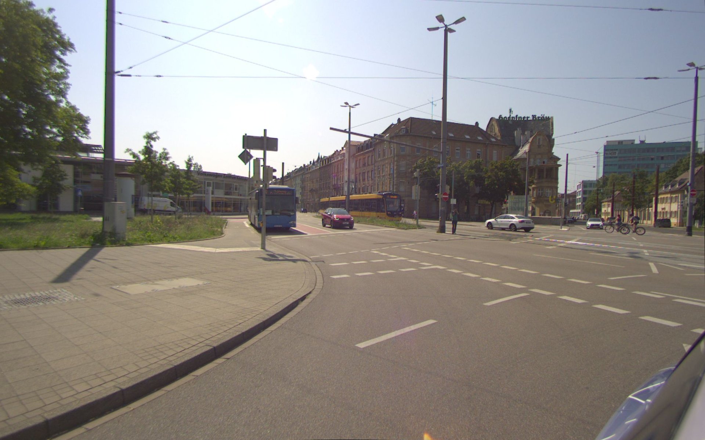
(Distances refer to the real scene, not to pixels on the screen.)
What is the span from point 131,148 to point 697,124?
4317cm

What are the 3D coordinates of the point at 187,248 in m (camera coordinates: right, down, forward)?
(-5.54, 1.07, 12.59)

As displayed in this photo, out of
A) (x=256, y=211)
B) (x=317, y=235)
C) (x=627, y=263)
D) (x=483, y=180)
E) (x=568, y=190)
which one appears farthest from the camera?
(x=568, y=190)

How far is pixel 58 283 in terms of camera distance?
21.9ft

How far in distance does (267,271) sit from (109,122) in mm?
10508

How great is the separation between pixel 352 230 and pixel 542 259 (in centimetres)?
1434

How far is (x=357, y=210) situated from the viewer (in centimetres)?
4730

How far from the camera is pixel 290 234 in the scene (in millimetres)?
21639

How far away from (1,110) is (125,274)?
25.7 m

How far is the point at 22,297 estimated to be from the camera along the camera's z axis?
5813 mm

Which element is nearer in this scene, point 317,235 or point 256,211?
point 317,235

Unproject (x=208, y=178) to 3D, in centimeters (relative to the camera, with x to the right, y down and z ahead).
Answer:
(-2504, -637, 6526)

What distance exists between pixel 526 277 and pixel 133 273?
8.74 m

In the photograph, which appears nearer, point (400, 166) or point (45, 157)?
point (45, 157)

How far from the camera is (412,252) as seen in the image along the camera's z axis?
1342 centimetres

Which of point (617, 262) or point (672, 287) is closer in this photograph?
point (672, 287)

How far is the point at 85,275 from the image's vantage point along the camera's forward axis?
756 centimetres

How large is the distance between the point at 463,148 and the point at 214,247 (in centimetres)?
6786

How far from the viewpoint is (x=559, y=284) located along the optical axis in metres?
7.71

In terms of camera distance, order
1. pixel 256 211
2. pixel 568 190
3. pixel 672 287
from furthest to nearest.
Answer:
pixel 568 190, pixel 256 211, pixel 672 287

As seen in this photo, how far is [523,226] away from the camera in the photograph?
30.8 m

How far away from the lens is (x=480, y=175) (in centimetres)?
7119

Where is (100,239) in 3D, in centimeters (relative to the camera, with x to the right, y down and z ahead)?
(-851, 78, 1252)
